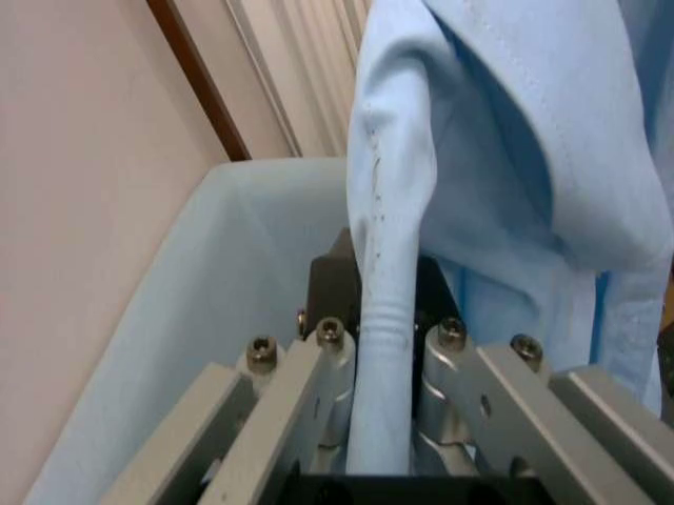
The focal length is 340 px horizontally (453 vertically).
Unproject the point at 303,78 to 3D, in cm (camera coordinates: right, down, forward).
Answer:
(-10.1, -43.4, 111.0)

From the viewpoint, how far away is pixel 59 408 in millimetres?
390

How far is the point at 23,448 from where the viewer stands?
354mm

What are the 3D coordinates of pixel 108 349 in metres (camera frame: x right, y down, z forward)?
(-0.303, 0.095, 0.454)

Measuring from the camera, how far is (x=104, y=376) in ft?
1.41

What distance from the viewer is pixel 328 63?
1.08 m

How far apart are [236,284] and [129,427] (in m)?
0.26

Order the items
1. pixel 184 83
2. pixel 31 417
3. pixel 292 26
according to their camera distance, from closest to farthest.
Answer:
pixel 31 417 < pixel 184 83 < pixel 292 26

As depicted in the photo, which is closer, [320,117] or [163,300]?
[163,300]

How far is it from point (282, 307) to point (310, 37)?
2.180 ft

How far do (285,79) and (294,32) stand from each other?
0.11 metres

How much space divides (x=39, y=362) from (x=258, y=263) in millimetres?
380

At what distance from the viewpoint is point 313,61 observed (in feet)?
3.56

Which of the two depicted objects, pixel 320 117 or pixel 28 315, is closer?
pixel 28 315

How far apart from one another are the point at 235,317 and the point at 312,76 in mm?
724

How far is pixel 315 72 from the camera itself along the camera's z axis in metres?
1.10

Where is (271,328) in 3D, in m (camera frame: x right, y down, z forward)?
(-0.133, 0.115, 0.711)

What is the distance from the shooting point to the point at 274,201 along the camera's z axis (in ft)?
2.32

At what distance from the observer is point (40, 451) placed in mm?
368

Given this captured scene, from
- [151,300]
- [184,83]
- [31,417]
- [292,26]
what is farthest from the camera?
[292,26]

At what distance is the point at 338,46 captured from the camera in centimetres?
106.1

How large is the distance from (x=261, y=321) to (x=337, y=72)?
701mm

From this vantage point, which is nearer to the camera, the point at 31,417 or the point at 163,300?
the point at 31,417
